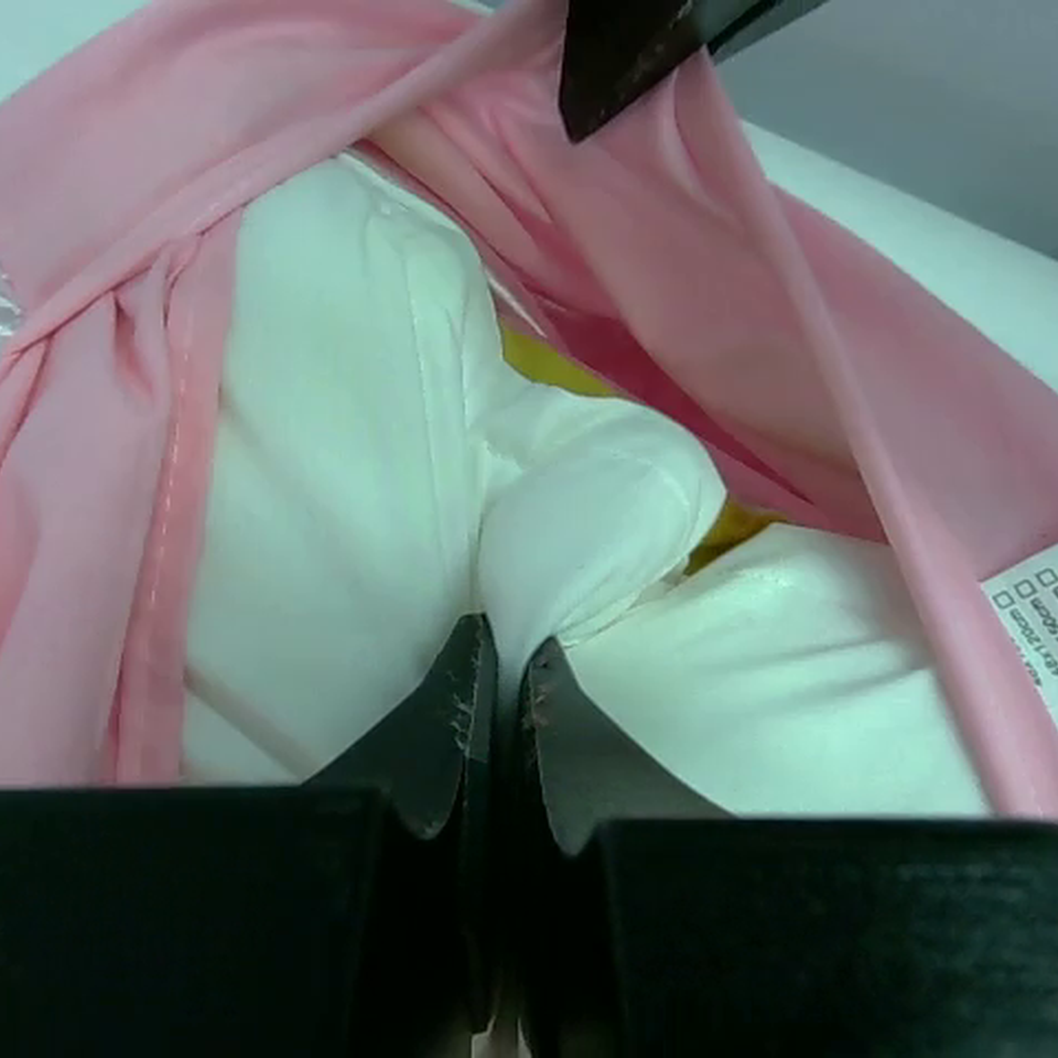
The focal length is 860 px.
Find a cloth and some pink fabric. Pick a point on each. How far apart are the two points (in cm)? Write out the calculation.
Cloth: at (406, 486), depth ≈ 14.0 cm
Pink fabric: at (49, 538), depth ≈ 15.0 cm
Difference across the image ≈ 6.5 cm
Depth difference = 15.0 - 14.0 = 1.0 cm
Straight-line distance = √(difference across the image² + depth difference²) = √(6.5² + 1.0²) = 6.6 cm
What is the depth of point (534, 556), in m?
0.127
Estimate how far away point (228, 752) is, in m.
0.146
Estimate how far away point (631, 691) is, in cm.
13.3
